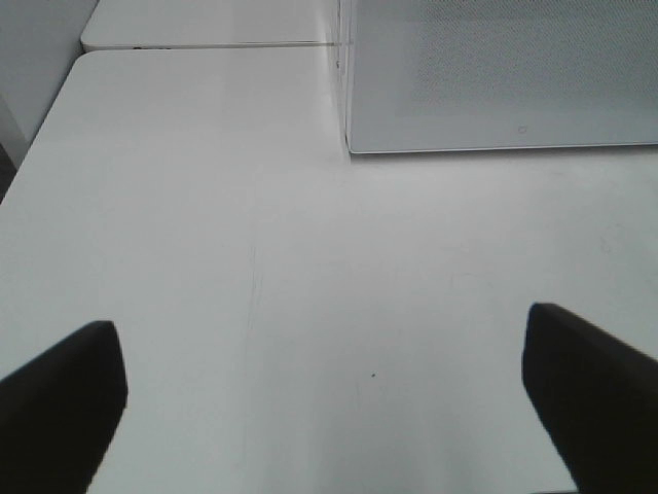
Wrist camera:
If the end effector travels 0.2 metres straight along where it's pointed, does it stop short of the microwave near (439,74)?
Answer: Yes.
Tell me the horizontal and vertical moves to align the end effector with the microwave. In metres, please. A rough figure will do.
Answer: Right 0.11 metres, up 0.04 metres.
